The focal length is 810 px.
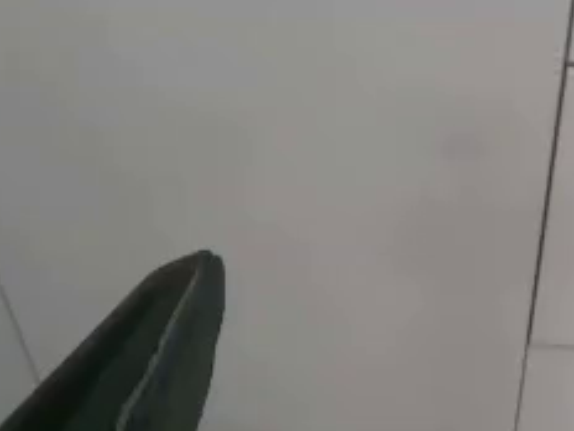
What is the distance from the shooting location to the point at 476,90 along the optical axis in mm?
491

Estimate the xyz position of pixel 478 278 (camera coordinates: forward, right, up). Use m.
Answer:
(0.590, 0.142, -0.046)

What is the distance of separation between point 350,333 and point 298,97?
0.215 metres

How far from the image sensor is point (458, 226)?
56.4cm

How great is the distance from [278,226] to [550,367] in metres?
0.247

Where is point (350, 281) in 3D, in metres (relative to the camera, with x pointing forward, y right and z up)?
(0.622, 0.049, -0.050)

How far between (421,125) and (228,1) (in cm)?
13.4

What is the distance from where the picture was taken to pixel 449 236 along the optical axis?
57.1cm

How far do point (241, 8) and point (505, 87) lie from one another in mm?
161

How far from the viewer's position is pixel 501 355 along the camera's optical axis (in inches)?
25.02

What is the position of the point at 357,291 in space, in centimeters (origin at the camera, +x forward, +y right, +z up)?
(62.6, 5.5, -5.8)

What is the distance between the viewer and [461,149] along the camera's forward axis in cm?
52.2

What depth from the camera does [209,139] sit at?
57.2 centimetres

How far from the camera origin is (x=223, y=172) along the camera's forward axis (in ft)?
1.918

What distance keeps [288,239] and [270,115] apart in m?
0.103

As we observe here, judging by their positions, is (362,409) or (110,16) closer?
(110,16)

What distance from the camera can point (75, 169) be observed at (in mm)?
615

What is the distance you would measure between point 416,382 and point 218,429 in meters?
0.210

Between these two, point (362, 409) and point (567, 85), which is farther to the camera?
point (362, 409)

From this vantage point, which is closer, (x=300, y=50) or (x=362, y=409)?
(x=300, y=50)

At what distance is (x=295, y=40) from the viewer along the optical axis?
1.656ft
